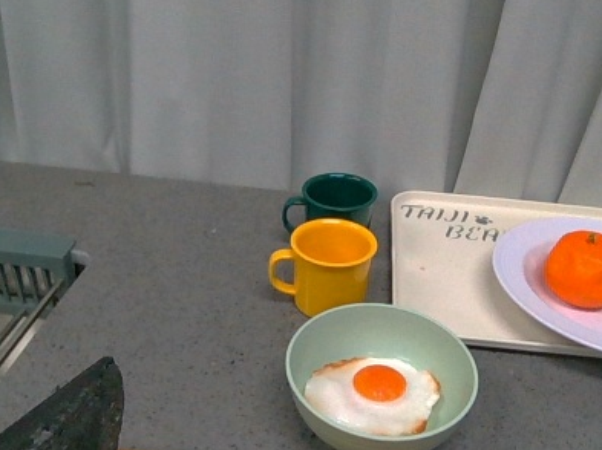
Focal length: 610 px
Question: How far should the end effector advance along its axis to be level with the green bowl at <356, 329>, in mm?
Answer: About 315 millimeters.

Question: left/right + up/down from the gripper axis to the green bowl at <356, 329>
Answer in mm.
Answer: Right: 22 millimeters / down: 216 millimeters.

